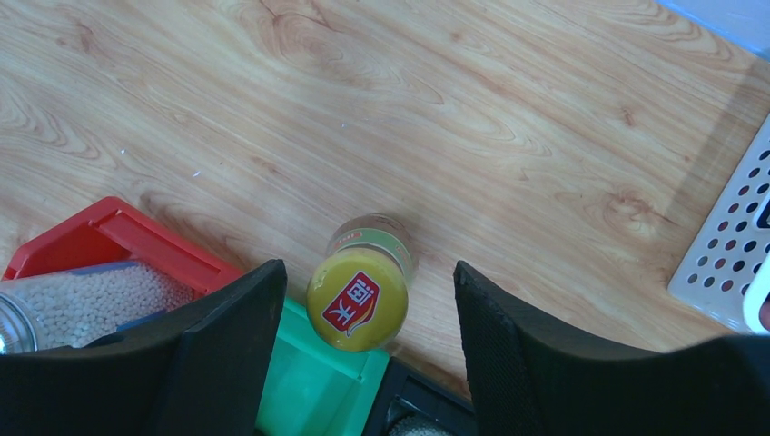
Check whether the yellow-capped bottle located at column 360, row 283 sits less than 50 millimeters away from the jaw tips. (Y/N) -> Y
